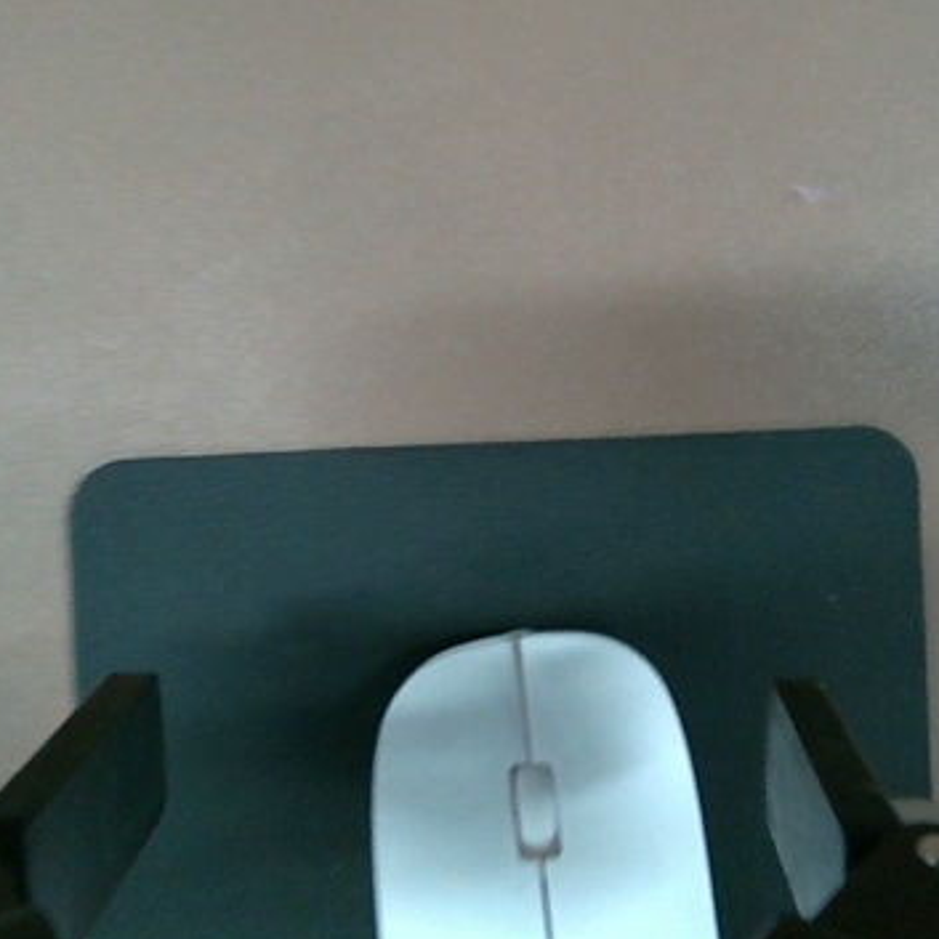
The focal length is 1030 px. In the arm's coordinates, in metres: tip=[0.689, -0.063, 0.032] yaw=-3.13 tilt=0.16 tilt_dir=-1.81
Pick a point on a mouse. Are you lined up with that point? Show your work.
Mouse: at (536, 804)
Going straight down, the gripper lands at: (467, 706)
Offset right in the picture ≈ 0.011 m
Offset up in the picture ≈ -0.015 m
Picture right, in the arm's axes = (cos(yaw), sin(yaw)) = (cos(-3.13), sin(-3.13)) = (-1.000, -0.012)
Picture up, in the arm's axes = (-sin(yaw), cos(yaw)) = (0.012, -1.000)
Move = offset right * picture right + offset up * picture up = 0.011 * (-1.000, -0.012) + (-0.015) * (0.012, -1.000) = (-0.011, 0.015) m
Goal = tip + move = (0.689, -0.063) + (-0.011, 0.015) = (0.678, -0.048) m
Length of the move = sqrt((-0.011)^2 + 0.015^2) = 0.019 m
Lined up (within 0.02 m)? 0.019 < 0.02, so yes
